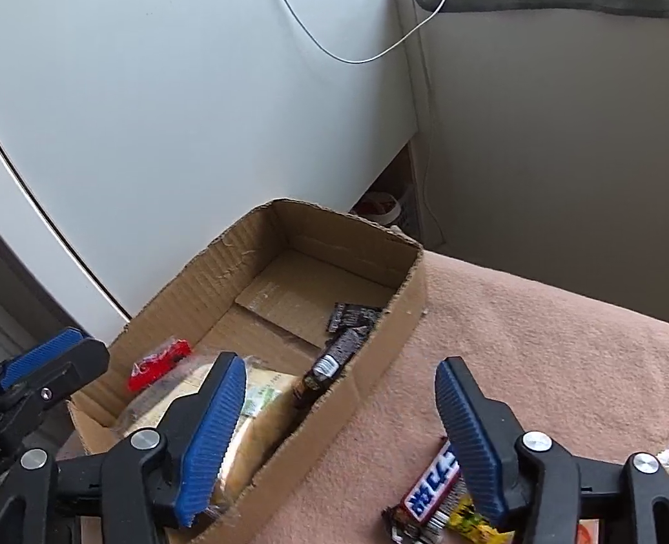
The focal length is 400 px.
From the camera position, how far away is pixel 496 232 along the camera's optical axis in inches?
32.06

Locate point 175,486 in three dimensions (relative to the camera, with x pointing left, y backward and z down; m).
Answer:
(0.032, -0.067, 0.043)

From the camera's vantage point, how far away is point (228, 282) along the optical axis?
35.2 centimetres

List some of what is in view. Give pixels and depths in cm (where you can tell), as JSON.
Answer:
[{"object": "pink blanket", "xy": [561, 370], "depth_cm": 24.3}, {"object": "red wrapper", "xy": [159, 365], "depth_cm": 25.6}, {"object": "cardboard box", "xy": [387, 334], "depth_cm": 25.3}, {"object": "yellow candy", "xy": [477, 525]}, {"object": "small dark packet", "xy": [351, 315], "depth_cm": 30.4}, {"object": "brown chocolate bar", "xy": [332, 367], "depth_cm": 23.7}]

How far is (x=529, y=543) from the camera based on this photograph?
1.90 inches

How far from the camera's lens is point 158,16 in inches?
11.03

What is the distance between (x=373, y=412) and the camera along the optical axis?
264mm

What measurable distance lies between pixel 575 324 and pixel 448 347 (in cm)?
10.3

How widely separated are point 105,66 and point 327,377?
0.30 metres

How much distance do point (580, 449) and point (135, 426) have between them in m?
0.28

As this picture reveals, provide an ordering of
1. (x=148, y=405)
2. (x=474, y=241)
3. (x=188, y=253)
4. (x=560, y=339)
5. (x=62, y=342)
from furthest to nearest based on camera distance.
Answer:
(x=474, y=241) → (x=188, y=253) → (x=560, y=339) → (x=148, y=405) → (x=62, y=342)

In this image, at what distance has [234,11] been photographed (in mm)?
342

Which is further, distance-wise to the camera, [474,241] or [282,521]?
[474,241]

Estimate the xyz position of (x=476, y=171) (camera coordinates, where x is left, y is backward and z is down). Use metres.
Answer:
(-0.281, -0.736, -0.198)

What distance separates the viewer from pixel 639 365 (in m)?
0.22

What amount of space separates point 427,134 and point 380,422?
0.64 metres

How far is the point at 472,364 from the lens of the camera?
0.27m

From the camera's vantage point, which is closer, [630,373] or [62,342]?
[62,342]
